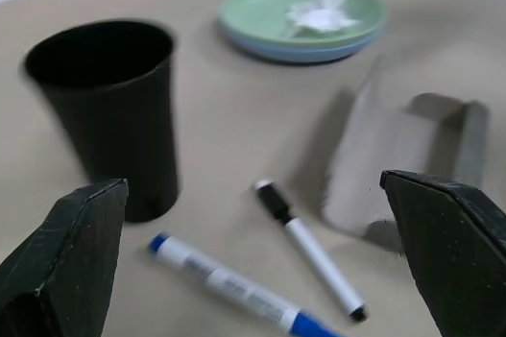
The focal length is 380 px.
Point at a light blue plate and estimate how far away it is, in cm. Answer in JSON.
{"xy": [295, 55], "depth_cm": 38.5}
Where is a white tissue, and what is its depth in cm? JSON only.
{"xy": [320, 14], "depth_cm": 43.7}
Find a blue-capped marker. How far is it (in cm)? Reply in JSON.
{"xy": [171, 252], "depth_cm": 23.2}
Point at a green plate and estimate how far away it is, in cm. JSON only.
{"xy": [252, 12], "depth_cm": 46.2}
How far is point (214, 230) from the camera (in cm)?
25.2
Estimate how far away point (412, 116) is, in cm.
31.9
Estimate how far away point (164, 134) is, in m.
0.226
